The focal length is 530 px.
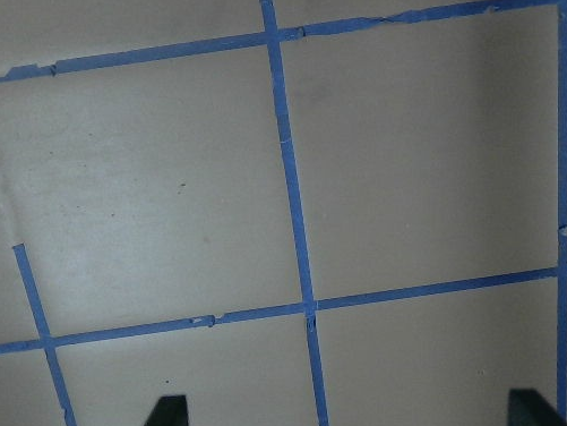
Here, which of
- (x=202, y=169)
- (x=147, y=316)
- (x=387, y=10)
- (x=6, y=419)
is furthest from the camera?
(x=6, y=419)

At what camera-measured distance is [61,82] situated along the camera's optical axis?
0.438m

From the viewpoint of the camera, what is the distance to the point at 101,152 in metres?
0.454

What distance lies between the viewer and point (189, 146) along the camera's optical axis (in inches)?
17.79

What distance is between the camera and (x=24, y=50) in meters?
0.431

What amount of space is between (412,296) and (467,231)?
0.259ft

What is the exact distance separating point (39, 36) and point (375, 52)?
0.886 ft

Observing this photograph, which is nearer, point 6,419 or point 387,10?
point 387,10

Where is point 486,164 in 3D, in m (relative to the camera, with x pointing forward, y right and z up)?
(0.454, 0.177, 0.042)

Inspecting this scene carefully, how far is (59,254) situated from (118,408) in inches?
6.53

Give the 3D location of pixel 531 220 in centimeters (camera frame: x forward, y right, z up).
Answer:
(46.8, 22.5, -0.7)

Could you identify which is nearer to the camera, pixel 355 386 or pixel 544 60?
pixel 544 60

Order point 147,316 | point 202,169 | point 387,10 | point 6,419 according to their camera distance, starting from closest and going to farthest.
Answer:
point 387,10
point 202,169
point 147,316
point 6,419

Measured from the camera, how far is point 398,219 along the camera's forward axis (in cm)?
46.9

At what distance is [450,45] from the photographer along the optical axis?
427 millimetres

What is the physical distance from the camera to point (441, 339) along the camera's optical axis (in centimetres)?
50.2

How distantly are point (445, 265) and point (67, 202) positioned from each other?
0.342 m

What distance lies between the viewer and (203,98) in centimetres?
44.0

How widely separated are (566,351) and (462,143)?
0.239 metres

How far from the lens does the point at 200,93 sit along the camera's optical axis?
43.9 cm

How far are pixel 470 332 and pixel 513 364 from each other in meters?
0.058

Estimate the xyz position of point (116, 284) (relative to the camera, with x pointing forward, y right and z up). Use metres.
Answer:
(0.488, -0.153, -0.066)

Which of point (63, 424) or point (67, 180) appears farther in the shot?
point (63, 424)
